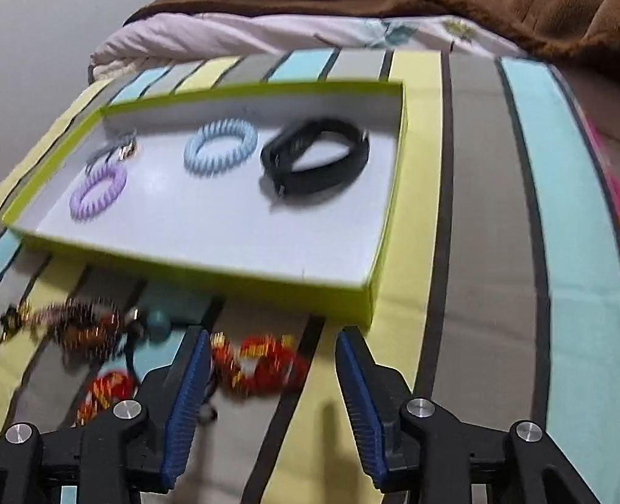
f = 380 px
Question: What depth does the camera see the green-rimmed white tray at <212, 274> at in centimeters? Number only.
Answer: 15.8

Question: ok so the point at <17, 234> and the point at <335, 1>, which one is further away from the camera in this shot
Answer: point at <335, 1>

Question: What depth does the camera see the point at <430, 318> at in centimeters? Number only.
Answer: 15.6

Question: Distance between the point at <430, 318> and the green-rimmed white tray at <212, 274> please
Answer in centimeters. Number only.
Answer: 9.7

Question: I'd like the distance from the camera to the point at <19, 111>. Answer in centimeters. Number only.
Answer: 95.9

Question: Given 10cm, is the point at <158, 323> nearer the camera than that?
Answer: no

